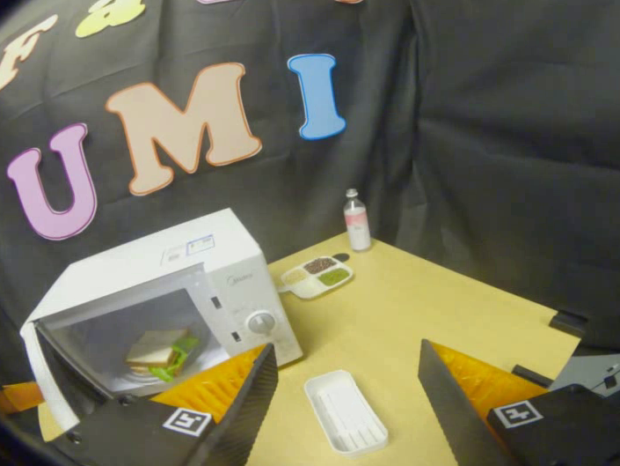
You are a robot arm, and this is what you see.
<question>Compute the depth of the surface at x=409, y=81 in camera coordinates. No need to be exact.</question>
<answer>78 cm</answer>
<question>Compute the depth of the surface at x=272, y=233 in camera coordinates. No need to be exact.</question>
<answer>82 cm</answer>
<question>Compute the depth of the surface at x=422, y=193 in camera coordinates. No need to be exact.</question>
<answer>99 cm</answer>
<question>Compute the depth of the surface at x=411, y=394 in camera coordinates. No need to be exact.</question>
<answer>33 cm</answer>
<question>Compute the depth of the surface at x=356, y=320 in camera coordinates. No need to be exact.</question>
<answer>52 cm</answer>
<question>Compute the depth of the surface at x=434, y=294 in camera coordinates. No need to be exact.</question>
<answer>53 cm</answer>
